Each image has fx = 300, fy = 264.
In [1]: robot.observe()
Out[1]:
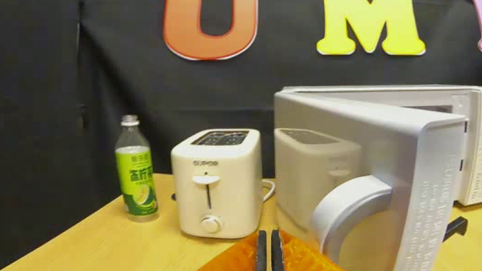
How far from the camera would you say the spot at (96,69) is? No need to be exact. approximately 32 inches
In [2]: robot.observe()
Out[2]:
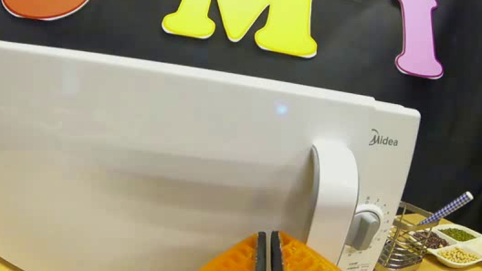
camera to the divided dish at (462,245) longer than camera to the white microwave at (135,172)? yes
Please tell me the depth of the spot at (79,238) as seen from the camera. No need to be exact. approximately 7 inches
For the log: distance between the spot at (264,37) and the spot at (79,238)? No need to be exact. approximately 23 inches
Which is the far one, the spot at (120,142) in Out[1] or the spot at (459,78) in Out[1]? the spot at (459,78) in Out[1]
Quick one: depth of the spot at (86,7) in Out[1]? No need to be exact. approximately 31 inches
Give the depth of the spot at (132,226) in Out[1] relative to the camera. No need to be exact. approximately 18 inches
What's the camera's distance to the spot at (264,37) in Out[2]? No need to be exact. approximately 25 inches
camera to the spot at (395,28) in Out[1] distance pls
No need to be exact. approximately 30 inches
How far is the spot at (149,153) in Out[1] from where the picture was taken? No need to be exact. approximately 20 inches
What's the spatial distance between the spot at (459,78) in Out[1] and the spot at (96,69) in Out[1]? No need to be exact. approximately 46 inches
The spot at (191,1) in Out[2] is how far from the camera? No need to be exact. approximately 23 inches
